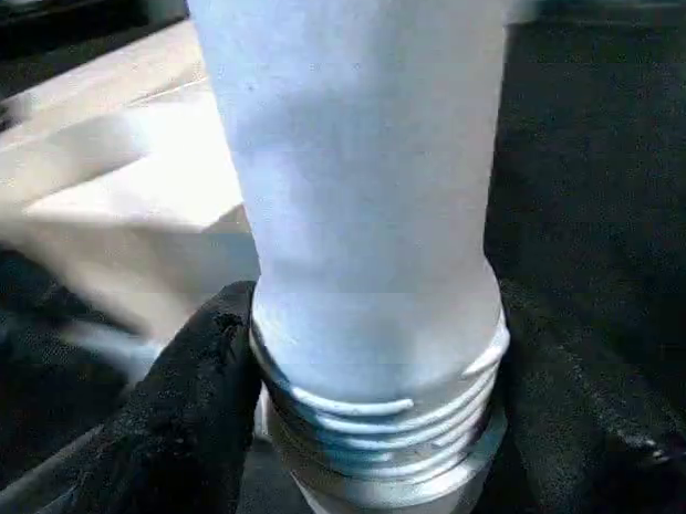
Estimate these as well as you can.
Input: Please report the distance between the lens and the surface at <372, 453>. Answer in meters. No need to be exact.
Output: 0.08 m
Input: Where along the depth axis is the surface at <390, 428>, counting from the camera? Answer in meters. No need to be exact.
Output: 0.08 m
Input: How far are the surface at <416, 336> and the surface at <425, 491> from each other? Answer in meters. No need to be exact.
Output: 0.04 m
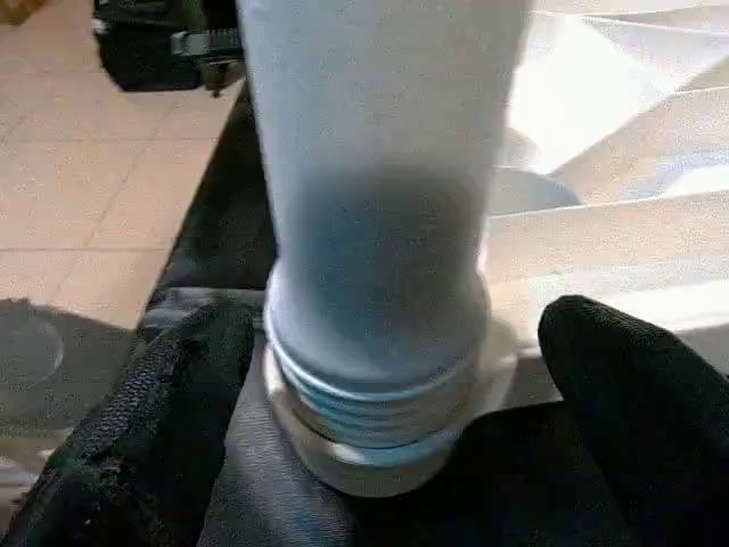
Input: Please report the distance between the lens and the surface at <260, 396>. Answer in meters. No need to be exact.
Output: 0.15 m
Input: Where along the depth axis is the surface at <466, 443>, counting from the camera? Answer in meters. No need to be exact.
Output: 0.14 m
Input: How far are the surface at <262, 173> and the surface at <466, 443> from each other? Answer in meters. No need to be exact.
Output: 0.16 m
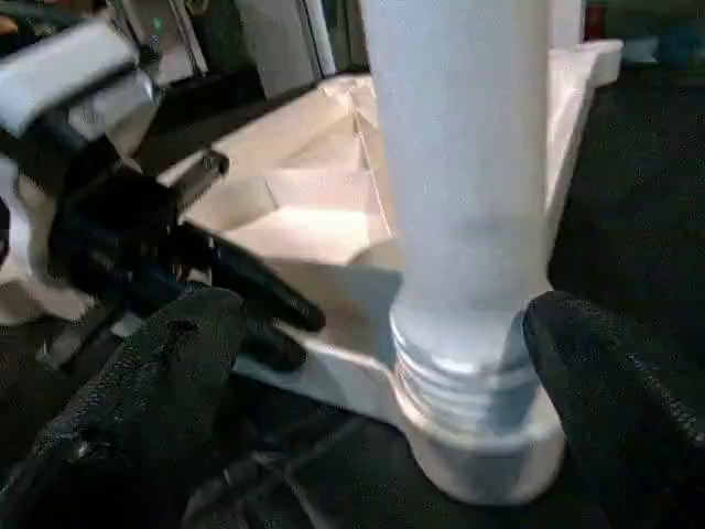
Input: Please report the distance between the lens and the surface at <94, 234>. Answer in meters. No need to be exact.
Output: 0.19 m
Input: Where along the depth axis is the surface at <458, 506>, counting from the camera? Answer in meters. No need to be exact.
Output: 0.15 m
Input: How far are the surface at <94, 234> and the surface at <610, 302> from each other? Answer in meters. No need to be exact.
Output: 0.24 m
